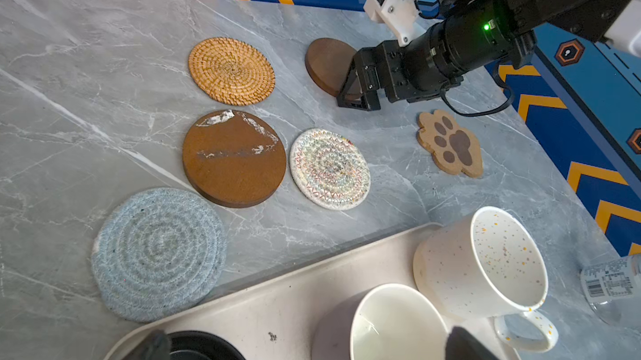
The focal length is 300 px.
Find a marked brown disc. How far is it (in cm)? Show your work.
Position in the image: (235, 156)
Opposite edges: (182, 158), (286, 158)
Apparent size = 286 − 182 = 104 px
Actual size ≈ 10.7 cm
Distance from the camera = focal length × actual size ÷ apparent size = 300 × 10.7 ÷ 104 = 30.9 cm
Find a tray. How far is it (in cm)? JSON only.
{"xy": [264, 318], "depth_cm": 26.6}
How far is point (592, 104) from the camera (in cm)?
57.3
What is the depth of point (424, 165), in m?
0.439
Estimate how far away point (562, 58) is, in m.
0.600
